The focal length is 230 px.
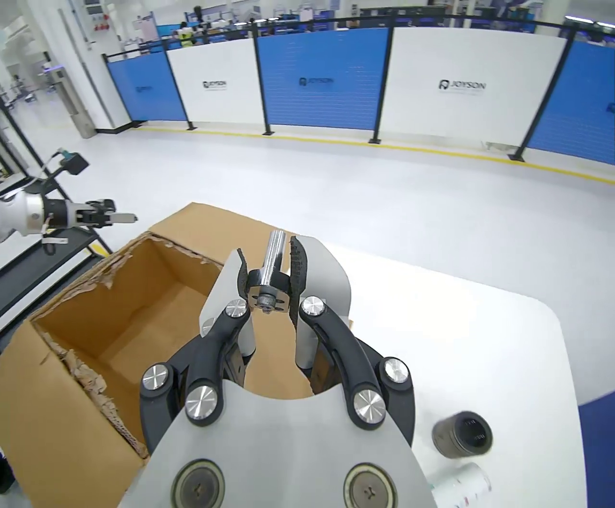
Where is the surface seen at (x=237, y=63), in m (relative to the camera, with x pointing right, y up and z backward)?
(-0.665, 2.282, -2.760)

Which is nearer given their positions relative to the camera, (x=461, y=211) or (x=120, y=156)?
(x=461, y=211)

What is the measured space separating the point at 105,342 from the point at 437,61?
3.095 m

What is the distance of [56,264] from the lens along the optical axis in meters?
1.144

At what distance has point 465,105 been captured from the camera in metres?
2.178

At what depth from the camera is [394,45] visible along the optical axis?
2082 mm

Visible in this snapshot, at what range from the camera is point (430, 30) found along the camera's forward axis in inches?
74.59

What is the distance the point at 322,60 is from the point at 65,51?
376.2 cm

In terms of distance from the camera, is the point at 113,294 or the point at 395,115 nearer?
the point at 113,294

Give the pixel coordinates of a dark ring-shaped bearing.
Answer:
(461, 433)

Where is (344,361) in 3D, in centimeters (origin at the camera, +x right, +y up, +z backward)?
(1.6, -3.5, -7.1)

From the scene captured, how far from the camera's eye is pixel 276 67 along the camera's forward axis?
8.598 ft

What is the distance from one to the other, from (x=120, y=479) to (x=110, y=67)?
5.189 m

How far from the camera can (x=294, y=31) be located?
2.360 meters

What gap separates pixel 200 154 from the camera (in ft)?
9.407

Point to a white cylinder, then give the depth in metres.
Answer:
(459, 484), 0.252 metres

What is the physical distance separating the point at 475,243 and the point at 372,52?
211.1cm

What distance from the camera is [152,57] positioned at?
3.097 meters

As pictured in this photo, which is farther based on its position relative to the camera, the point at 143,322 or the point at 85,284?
the point at 143,322
